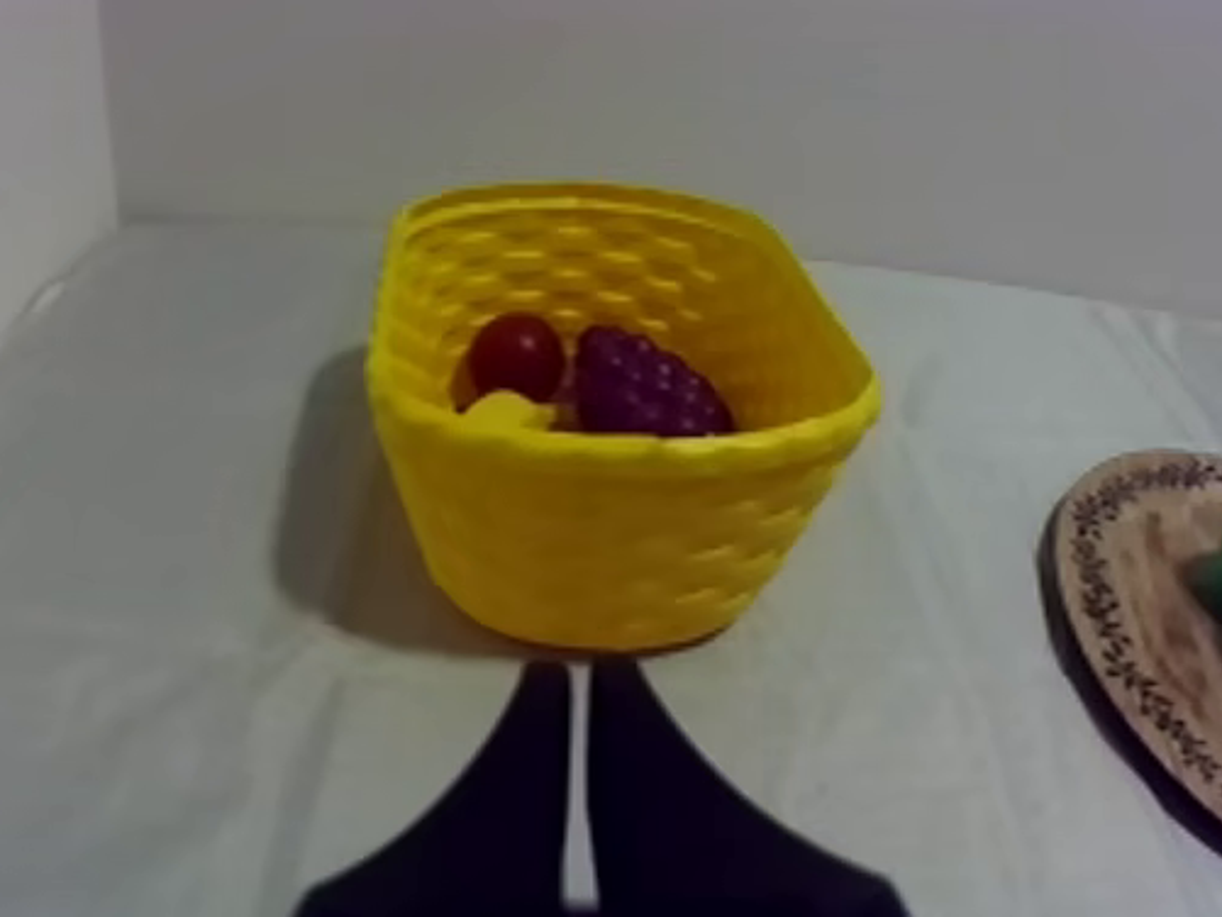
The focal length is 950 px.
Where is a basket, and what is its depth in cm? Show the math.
Pixel: (593, 501)
Edges: (374, 418), (876, 418)
Size in pixels = 876 − 374 = 502 px
True size ≈ 17.6 cm
Distance = focal length × true size ÷ size in pixels = 950 × 17.6 ÷ 502 = 33.3 cm
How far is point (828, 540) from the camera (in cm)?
44.5
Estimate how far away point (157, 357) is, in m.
0.533
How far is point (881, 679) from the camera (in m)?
0.373
